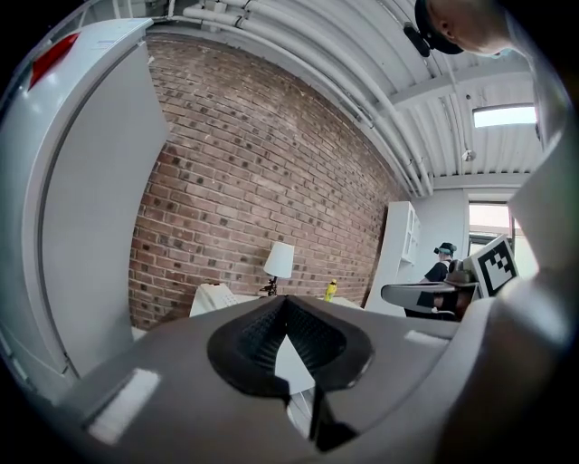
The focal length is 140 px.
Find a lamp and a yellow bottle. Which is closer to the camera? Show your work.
Lamp: at (280, 261), depth: about 69.3 cm
Yellow bottle: at (332, 287), depth: about 89.4 cm
Comparison: 69.3 < 89.4
Answer: lamp
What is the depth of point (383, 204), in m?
1.554
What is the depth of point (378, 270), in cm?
142.2
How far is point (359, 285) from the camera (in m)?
1.391
